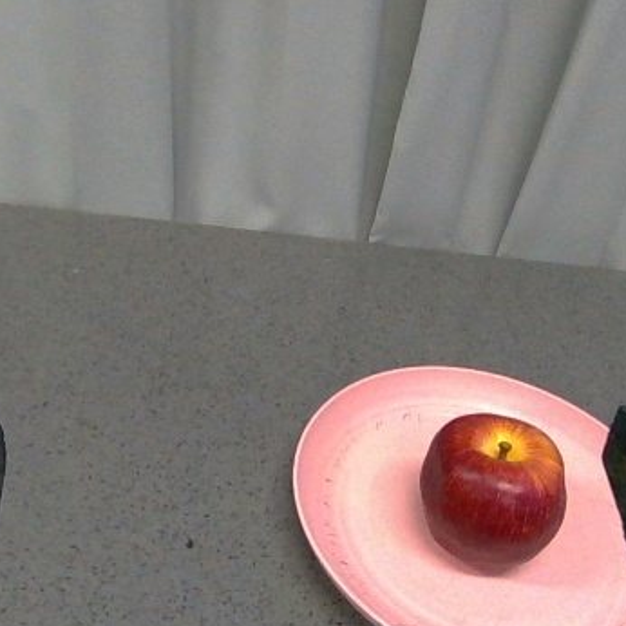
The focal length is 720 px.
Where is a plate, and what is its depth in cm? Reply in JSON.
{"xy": [559, 623], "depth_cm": 37.9}
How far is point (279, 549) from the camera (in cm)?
41.3
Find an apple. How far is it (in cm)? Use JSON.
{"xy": [491, 469], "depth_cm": 37.3}
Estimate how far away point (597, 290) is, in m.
0.676
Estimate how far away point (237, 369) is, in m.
0.547
